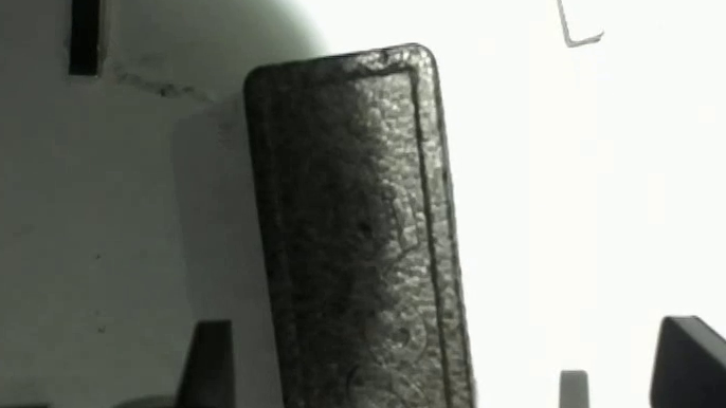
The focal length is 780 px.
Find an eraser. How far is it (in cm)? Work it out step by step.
Pixel: (362, 278)
Edges: (270, 295), (460, 272)
Span in pixels = sqrt((460 - 270)^2 + (295 - 272)^2) = 191 px
True span ≈ 5.2 cm
Depth = focal length * true span / span in pixels = 780 * 5.2 / 191 = 21.2 cm
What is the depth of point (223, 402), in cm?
13.1
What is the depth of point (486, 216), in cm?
21.9
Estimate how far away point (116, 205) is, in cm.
24.0
